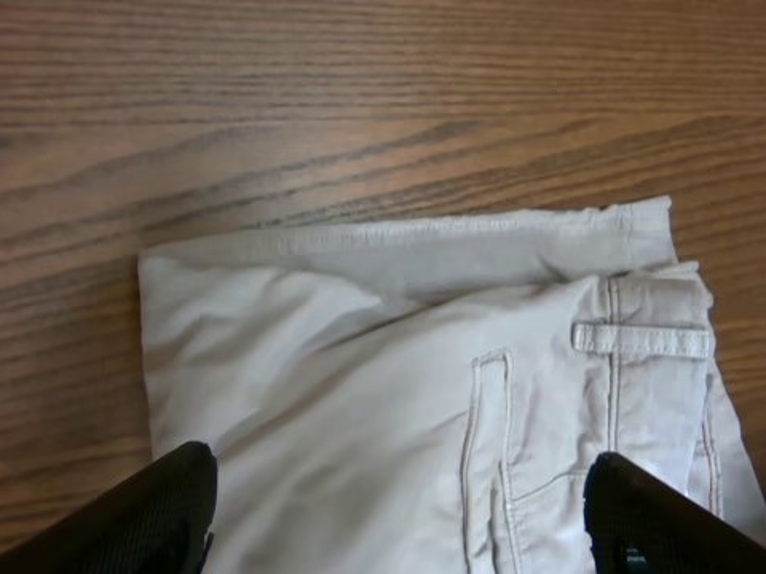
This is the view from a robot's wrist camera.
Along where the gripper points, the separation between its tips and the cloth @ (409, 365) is eleven centimetres.
